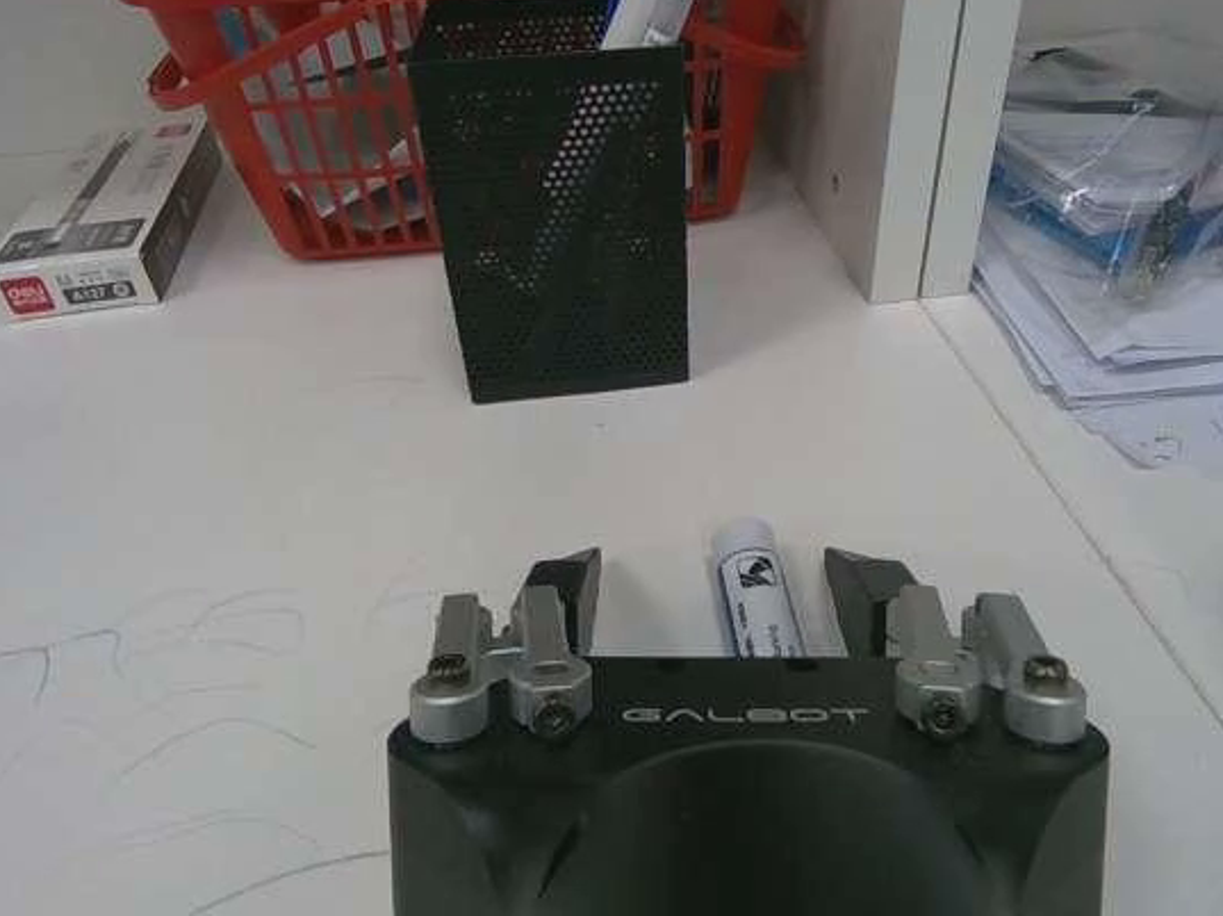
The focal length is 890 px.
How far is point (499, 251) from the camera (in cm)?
25.8
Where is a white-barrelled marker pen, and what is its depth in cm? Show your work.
Position in the image: (752, 591)
Endpoints: (720, 599), (787, 584)
Size in pixels = sqrt((787 - 720)**2 + (599 - 584)**2) = 69 px
Physical size ~ 1.6 cm
Depth = focal length * physical size / size in pixels = 890 * 1.6 / 69 = 20.6 cm
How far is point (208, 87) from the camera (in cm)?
30.1
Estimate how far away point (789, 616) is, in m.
0.201
